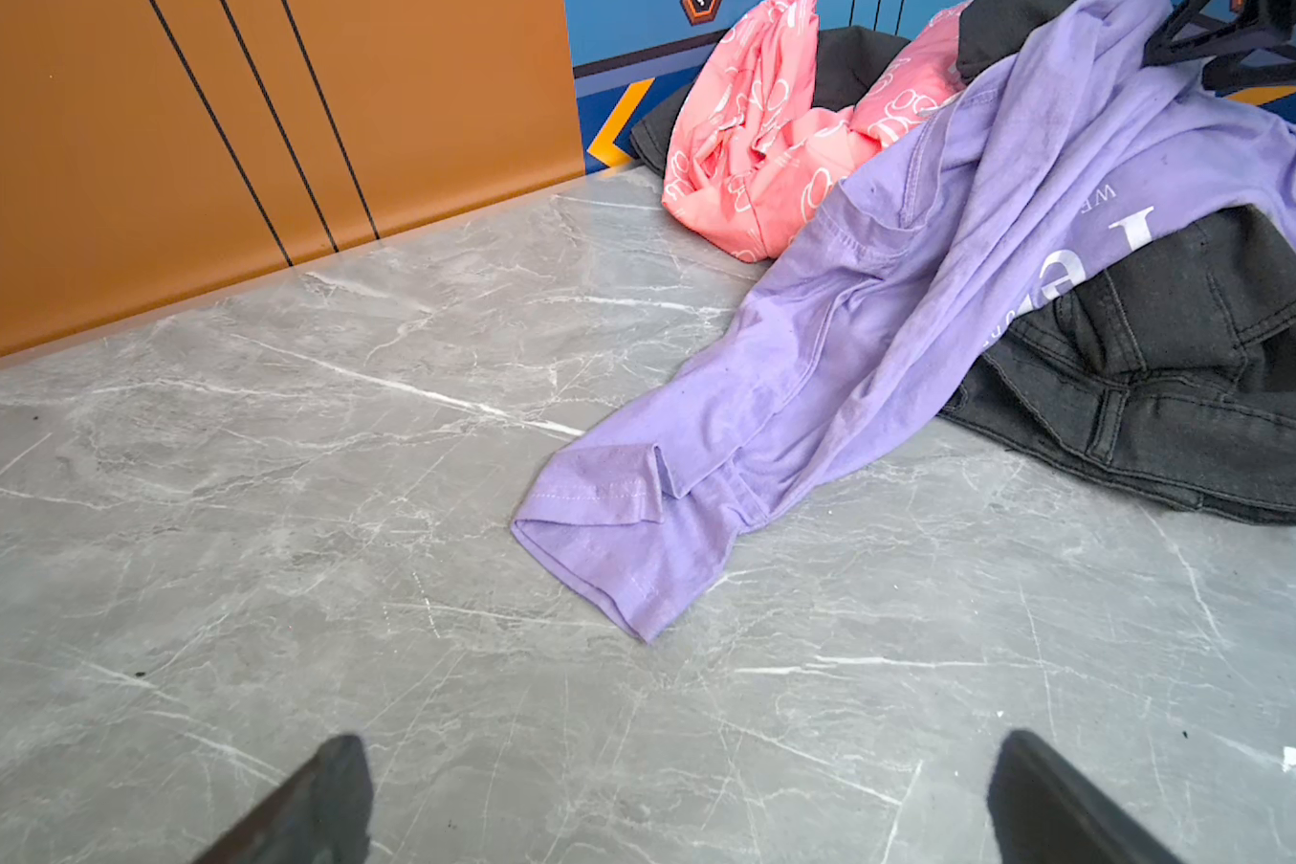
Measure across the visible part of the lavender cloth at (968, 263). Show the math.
Real span ≈ 47.9 cm
Endpoints: (527, 496), (1261, 110)
Span in the image = sqrt((1261 - 527)^2 + (496 - 110)^2) = 829 px
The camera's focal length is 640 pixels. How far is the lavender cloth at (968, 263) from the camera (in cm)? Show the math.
Distance = focal length * real span / span in the image = 640 * 47.9 / 829 = 37.0 cm
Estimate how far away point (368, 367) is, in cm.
44.6
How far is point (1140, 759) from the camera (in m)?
0.290
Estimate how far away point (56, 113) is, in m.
0.418
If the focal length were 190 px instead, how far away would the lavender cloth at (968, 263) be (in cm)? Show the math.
Distance = focal length * real span / span in the image = 190 * 47.9 / 829 = 11.0 cm
